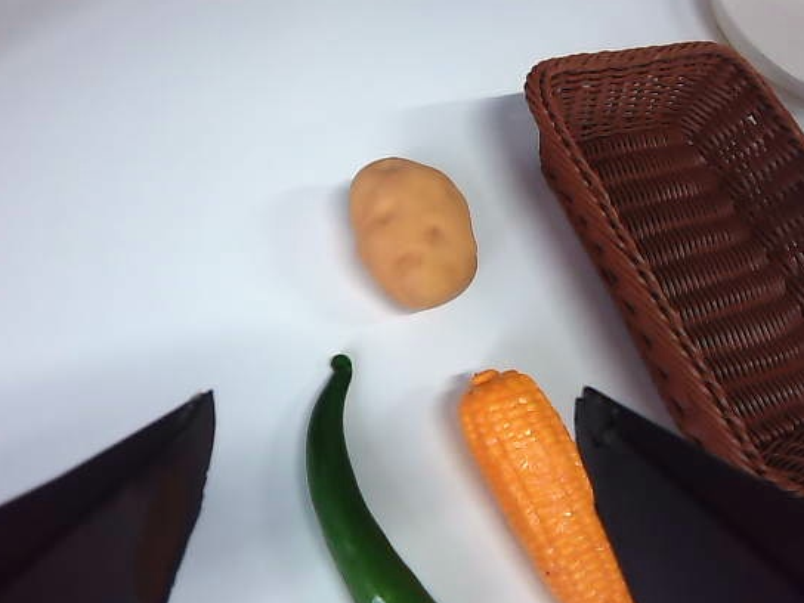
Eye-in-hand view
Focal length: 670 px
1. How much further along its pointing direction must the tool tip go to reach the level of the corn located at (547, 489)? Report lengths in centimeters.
Close to 13.5 centimeters.
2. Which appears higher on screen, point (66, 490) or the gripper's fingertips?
The gripper's fingertips are higher in the photo.
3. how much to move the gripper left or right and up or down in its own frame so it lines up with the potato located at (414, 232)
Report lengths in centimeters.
Aligning the claw with the potato located at (414, 232) in the gripper's own frame takes 0.9 centimeters to the right and 2.8 centimeters down.
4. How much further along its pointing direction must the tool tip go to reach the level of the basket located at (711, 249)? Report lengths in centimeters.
Close to 31.2 centimeters.
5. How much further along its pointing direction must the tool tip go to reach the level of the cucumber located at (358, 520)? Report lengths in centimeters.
Close to 11.9 centimeters.
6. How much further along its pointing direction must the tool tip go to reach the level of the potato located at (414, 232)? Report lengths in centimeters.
Close to 21.7 centimeters.
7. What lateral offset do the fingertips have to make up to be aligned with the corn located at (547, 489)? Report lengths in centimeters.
Something like 6.8 centimeters to the right.
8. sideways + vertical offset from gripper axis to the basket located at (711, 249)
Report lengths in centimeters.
It's 20.9 centimeters to the right and 6.8 centimeters down in the gripper's frame.
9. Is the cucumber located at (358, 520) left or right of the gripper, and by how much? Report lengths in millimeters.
17 millimeters to the left, roughly.
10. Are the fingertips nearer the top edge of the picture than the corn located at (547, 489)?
Yes.
